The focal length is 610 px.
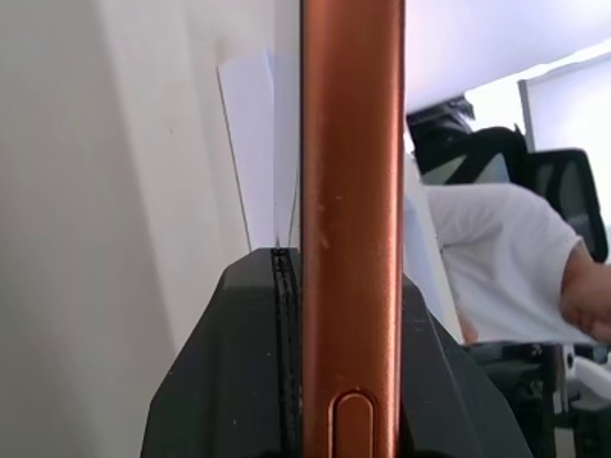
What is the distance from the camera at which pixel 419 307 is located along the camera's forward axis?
0.264 feet

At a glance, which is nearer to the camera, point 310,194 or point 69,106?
point 310,194

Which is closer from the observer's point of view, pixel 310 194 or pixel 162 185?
pixel 310 194

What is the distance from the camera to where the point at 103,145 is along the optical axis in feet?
0.494

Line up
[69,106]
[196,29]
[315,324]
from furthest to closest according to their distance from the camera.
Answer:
1. [196,29]
2. [69,106]
3. [315,324]

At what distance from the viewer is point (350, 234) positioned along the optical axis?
0.060m

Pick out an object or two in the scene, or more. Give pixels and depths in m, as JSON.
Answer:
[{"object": "person", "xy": [553, 283], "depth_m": 1.043}]

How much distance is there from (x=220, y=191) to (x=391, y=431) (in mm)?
159

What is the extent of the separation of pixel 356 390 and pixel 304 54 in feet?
0.110

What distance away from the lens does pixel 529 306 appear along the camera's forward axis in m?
1.056

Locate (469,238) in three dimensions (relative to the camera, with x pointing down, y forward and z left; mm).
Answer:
(17, 1070, -280)

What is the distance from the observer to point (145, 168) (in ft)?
0.548

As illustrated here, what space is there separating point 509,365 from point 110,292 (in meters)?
0.183

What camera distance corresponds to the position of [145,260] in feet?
0.505

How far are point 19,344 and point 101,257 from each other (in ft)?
0.112

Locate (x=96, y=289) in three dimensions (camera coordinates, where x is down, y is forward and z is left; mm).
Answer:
(14, 132, 47)

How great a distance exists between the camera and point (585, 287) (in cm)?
101.7

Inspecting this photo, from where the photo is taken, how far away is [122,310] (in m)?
0.139
